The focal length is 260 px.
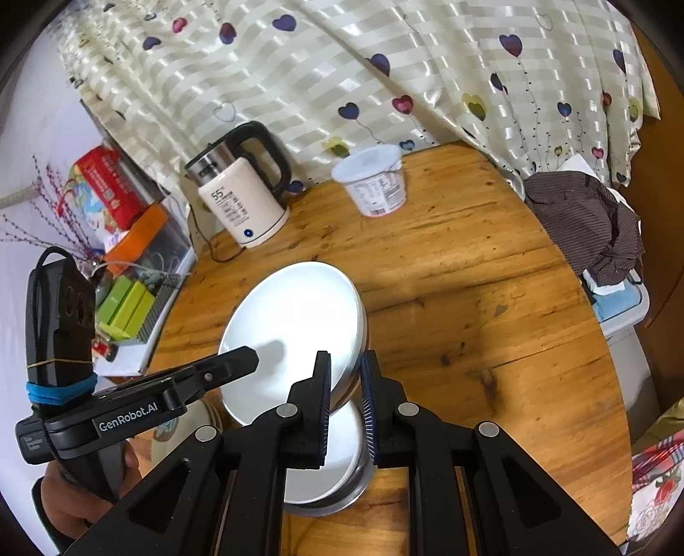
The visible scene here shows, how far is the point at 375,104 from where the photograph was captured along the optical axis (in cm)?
48.6

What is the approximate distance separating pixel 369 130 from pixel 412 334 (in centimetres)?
50.5

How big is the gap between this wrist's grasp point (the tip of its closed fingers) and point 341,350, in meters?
0.027

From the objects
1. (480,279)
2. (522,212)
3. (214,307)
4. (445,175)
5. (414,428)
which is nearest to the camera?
(414,428)

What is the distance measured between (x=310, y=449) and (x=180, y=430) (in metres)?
0.353

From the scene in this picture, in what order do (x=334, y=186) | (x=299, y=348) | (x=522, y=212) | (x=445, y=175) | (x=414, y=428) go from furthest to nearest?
(x=334, y=186)
(x=445, y=175)
(x=522, y=212)
(x=299, y=348)
(x=414, y=428)

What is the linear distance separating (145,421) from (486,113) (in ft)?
2.330

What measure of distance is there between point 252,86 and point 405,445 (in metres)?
0.679

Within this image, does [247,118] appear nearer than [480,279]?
No

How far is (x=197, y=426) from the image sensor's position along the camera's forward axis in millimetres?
275

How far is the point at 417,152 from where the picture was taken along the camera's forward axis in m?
0.528

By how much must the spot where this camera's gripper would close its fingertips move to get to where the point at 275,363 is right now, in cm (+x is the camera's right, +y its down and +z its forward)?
(-5.0, 1.8, 5.6)

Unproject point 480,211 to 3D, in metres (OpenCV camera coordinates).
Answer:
(0.201, -0.115, 0.331)

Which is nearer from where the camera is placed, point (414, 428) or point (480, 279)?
point (414, 428)

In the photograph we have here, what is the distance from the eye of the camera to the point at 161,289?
0.623 metres

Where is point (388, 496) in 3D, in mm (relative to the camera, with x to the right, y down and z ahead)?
(40, 177, 172)

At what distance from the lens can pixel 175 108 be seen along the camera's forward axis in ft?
1.419

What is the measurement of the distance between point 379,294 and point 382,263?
0.172 ft

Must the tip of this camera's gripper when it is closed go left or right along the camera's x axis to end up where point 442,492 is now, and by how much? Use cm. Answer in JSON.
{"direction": "right", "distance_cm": 2.2}

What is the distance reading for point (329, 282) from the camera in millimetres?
168

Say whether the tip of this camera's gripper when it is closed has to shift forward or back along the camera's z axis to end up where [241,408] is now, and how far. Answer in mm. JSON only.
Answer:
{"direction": "forward", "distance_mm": 19}

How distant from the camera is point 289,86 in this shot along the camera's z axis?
0.457 m

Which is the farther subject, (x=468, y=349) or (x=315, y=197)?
(x=315, y=197)

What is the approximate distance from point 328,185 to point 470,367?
51.5cm

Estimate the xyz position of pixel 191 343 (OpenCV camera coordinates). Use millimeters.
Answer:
(-290, 102, 440)

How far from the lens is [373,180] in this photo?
360mm

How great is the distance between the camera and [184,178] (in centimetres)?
56.7
